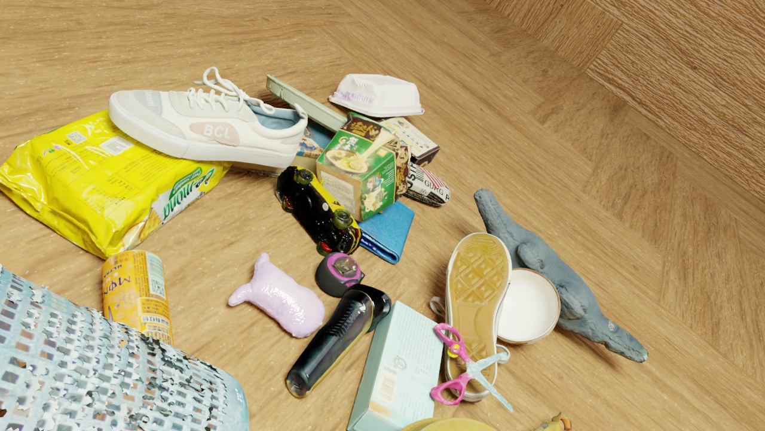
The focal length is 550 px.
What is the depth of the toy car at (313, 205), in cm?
76.2
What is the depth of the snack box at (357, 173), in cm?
79.1
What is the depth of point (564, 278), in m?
0.831
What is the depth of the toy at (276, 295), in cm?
63.6
